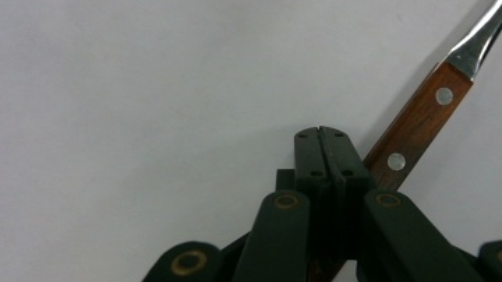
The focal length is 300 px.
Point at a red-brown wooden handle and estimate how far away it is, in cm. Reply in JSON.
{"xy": [406, 140], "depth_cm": 10.2}
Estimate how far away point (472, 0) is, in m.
0.107
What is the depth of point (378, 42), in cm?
10.8
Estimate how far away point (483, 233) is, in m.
0.110
